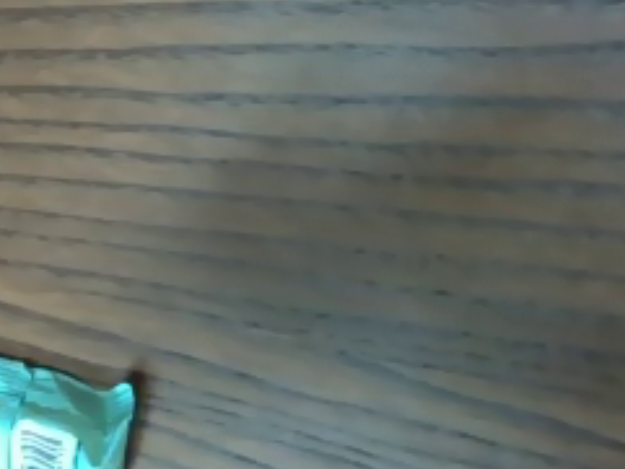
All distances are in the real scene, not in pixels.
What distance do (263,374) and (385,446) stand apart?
0.033m

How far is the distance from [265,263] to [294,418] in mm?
40

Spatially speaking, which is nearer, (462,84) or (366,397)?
(462,84)

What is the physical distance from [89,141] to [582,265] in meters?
0.112

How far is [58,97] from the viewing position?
0.195 metres

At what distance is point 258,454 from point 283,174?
7.1 cm

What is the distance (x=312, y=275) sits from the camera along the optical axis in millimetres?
194

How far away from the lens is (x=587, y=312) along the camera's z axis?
18.6 cm

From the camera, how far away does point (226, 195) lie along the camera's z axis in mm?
193

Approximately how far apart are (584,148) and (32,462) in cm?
14.4

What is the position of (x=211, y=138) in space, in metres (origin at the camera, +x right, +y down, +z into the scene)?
(-0.023, -0.022, 0.191)

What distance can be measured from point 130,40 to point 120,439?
0.315 feet

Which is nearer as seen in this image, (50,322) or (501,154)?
(501,154)

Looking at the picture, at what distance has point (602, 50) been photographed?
0.173 meters

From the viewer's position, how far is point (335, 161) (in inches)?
7.37

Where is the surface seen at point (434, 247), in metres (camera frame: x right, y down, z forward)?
(0.025, 0.003, 0.188)

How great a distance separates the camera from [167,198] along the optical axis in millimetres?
196

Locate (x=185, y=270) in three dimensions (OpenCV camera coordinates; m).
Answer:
(-0.031, 0.009, 0.200)

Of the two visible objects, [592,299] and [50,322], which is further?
[50,322]

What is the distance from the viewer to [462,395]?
0.195 metres

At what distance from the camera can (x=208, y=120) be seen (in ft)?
0.623
